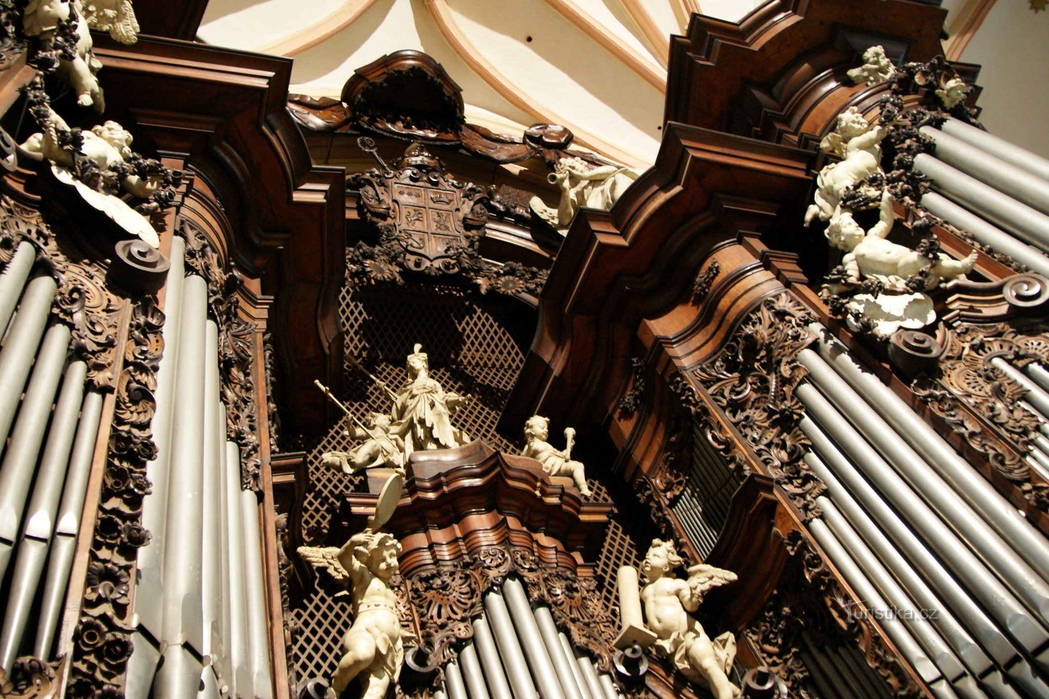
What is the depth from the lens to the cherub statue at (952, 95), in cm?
701.2
